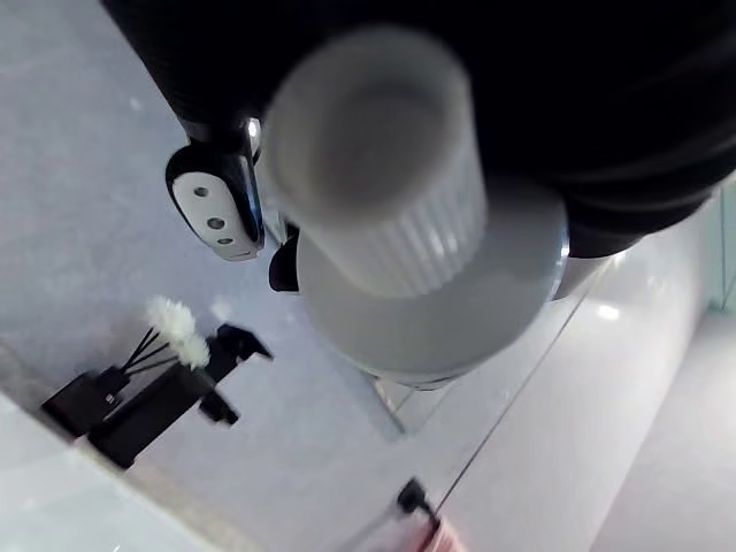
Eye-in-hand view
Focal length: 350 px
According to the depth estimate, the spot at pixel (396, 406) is 587 millimetres from the camera.
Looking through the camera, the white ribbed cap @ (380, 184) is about 60 millimetres away.
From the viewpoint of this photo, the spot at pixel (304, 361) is 483 millimetres away.
